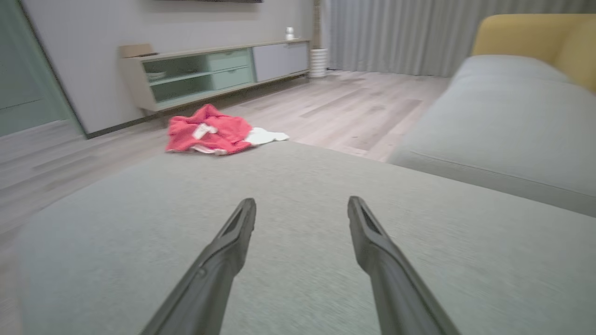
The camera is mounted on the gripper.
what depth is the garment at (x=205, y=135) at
49 centimeters

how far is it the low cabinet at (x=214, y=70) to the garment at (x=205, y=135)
179 centimeters

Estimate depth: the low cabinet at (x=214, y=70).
195 centimeters

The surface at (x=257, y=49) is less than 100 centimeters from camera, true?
no

